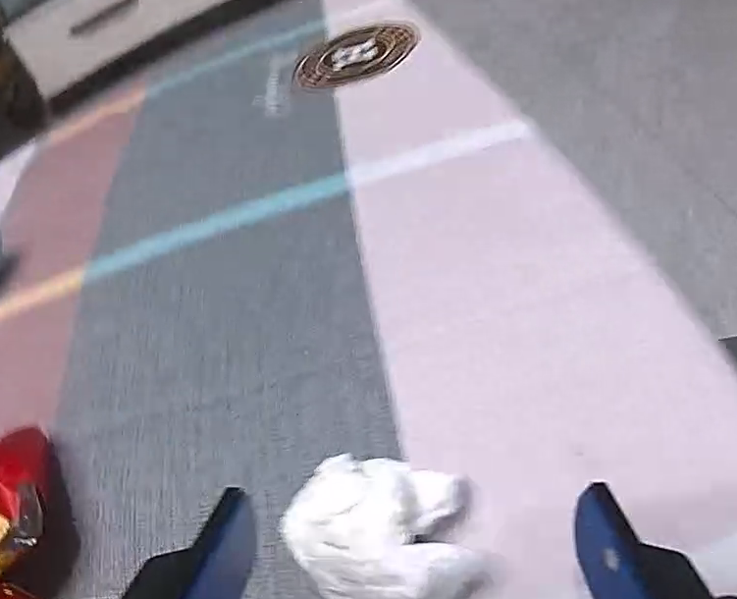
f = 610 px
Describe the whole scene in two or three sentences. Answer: A camera looks down over a surface with broad pink, grey and reddish bands crossed by thin stripes. A crumpled white item lies near the gripper's fingers, with a shiny red item at the left edge and a round brown item with something white in its middle at the top. Plain grey covers the upper right, and part of a pale piece with a dark slot shows in the upper left corner.
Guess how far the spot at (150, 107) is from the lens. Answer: 16.9 in.
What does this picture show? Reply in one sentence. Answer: A gripper's two dark-tipped fingers are over a striped, multicoloured surface with a crumpled white wad between them and a round brown woven-looking item farther away.
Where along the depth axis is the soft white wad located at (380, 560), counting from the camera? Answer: 5.5 in.
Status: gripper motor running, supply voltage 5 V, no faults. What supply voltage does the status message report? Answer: 5 V
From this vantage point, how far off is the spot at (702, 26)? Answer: 40.8 in.
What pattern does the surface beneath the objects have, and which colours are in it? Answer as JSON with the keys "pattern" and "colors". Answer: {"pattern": "wide bands crossed by thin stripes", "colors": ["pink", "grey", "reddish brown", "light blue", "orange", "white"]}
